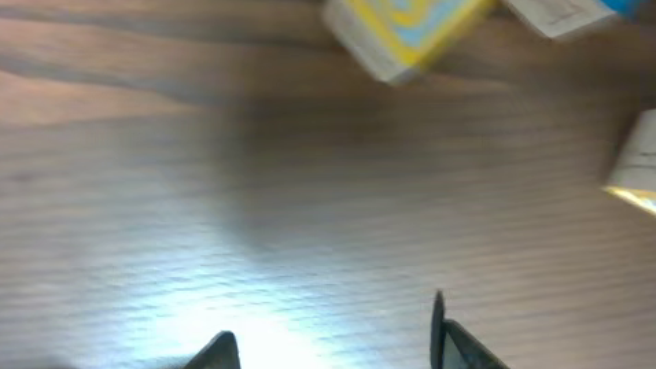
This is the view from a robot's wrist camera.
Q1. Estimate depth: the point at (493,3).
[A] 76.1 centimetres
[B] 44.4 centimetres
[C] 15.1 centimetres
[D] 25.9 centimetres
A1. C

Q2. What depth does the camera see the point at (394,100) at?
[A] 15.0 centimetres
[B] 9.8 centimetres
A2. A

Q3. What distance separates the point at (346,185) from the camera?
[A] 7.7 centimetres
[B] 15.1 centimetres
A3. B

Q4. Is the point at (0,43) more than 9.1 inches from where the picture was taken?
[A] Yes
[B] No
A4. B

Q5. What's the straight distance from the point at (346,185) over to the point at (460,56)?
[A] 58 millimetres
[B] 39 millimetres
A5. A

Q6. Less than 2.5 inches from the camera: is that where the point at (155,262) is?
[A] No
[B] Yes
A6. A

